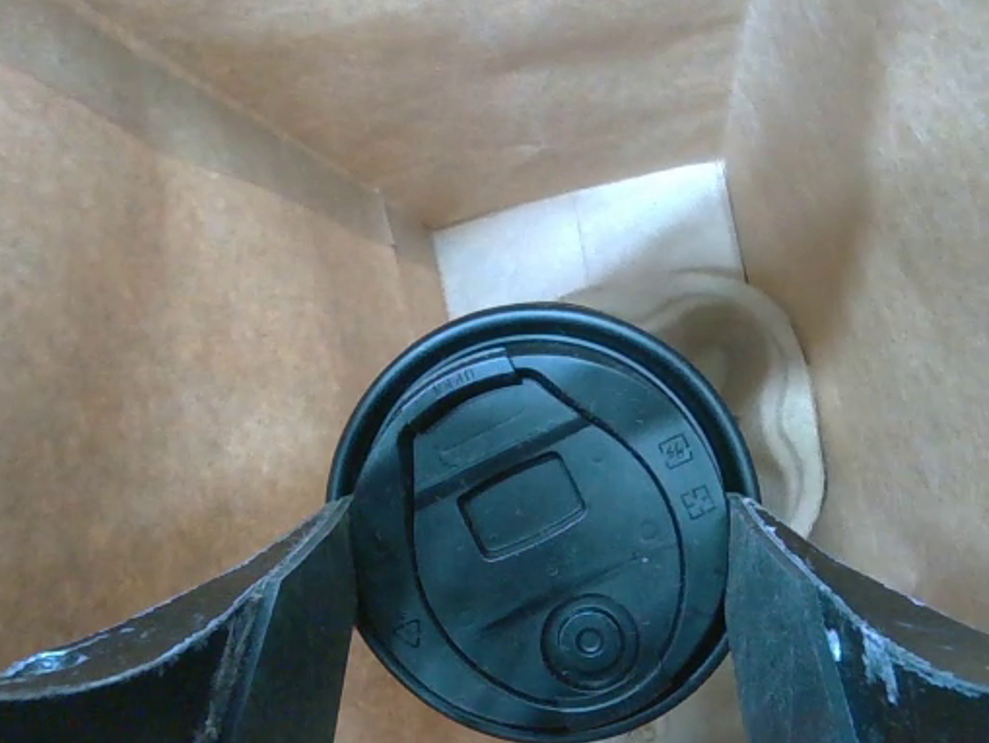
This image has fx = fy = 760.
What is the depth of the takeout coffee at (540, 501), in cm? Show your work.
Actual size: about 8.1 cm
Endpoints: (493, 731), (580, 308)
Apparent size = sqrt((580 - 493)^2 + (731 - 308)^2) = 432 px
Depth = focal length * actual size / apparent size = 760 * 8.1 / 432 = 14.2 cm
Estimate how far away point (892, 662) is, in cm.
7.3
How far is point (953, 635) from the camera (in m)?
0.08
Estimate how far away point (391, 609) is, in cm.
14.2
